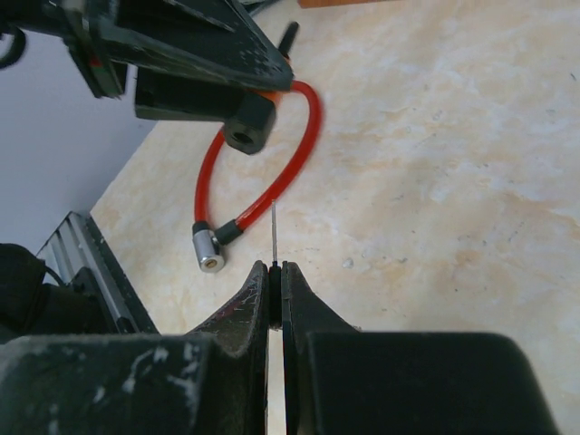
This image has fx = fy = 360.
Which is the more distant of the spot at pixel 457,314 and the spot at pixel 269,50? The spot at pixel 457,314
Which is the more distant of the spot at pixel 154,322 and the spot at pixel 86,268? The spot at pixel 86,268
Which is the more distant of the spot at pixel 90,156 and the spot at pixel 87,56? The spot at pixel 90,156
